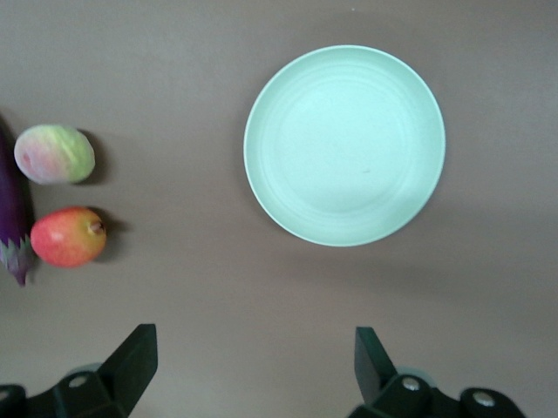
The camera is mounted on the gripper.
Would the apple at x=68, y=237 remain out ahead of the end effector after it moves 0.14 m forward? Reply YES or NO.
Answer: YES.
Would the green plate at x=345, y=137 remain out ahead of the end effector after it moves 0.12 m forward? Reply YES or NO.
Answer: YES.
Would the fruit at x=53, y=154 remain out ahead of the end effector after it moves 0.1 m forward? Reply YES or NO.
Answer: YES.
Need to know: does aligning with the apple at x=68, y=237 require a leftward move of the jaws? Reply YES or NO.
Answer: YES.
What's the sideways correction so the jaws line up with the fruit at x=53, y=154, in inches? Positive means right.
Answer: -9.6
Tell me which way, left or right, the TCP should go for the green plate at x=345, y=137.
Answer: right
